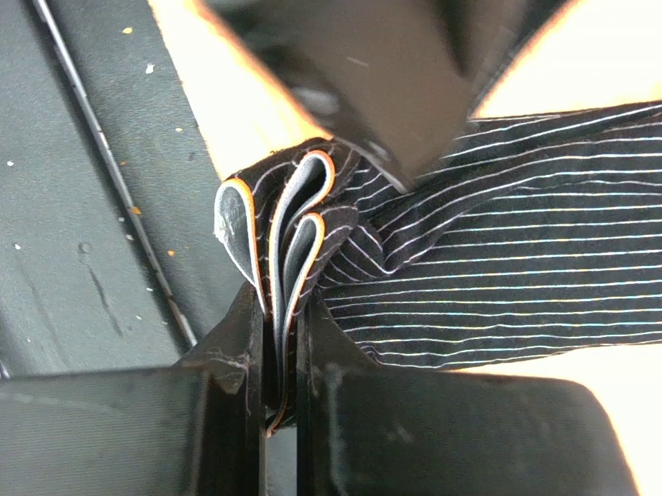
The distance separating the surface at (164, 234) and the grey waistband folds @ (294, 222) is roughly 0.089 m.
Measured from the camera, the grey waistband folds @ (294, 222) are 0.106 m away.
In this image, the depth of the surface at (154, 45) is roughly 0.159 m.
In this image, the depth of the surface at (225, 220) is roughly 0.109 m.
In the real scene, the surface at (84, 322) and the surface at (154, 45) are separated by 0.107 m, point to point.
For the surface at (543, 372) versus the surface at (84, 322), closer to the camera is the surface at (84, 322).
The camera's distance to the surface at (642, 54) comes out to 0.167 m.
The distance from the surface at (423, 249) to the surface at (642, 54) is 0.103 m.
